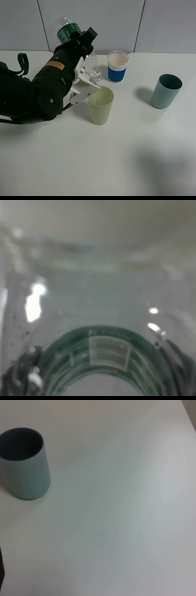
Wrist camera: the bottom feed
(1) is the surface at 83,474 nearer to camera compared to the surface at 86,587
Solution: nope
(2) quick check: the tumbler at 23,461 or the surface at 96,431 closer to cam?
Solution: tumbler at 23,461
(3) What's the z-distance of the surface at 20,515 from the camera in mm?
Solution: 379
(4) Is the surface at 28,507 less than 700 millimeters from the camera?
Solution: yep
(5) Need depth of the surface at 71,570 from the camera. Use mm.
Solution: 325
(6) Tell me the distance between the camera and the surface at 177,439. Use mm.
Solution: 506
